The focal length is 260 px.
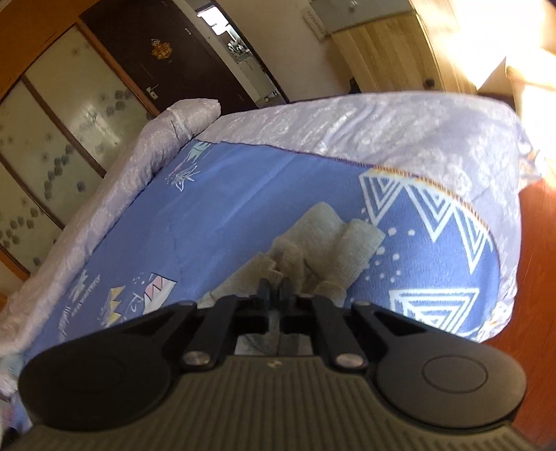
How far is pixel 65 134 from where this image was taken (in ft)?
4.94

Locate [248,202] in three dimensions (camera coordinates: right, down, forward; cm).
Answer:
(-3.2, -2.7, 33.4)

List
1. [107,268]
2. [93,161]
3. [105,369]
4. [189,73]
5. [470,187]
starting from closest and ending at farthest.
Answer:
[105,369] < [470,187] < [107,268] < [93,161] < [189,73]

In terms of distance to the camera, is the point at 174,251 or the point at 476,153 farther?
the point at 174,251

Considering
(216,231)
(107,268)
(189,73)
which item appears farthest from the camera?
(189,73)

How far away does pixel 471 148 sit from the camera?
0.17 metres

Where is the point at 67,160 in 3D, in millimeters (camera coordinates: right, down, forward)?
(-1677, -514, 1592)

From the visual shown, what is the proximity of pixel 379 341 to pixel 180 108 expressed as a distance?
0.97 meters

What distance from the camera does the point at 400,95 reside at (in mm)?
290

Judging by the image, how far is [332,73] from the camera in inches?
54.64

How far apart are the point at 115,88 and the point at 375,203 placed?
2.23m

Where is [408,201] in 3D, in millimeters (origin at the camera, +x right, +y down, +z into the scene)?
(99, -16, 171)

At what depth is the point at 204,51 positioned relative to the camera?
205.4 cm

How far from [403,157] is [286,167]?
0.16m

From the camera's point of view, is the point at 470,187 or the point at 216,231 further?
the point at 216,231

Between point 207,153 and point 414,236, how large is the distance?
0.57 metres

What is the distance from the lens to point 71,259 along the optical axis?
0.74 m

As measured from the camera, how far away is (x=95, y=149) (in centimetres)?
168.3

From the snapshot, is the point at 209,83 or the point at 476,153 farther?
the point at 209,83

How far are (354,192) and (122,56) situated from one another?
2.40 m

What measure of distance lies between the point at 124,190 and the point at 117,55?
5.708 feet

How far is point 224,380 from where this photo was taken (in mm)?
50

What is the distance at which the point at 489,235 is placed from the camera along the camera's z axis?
143 millimetres
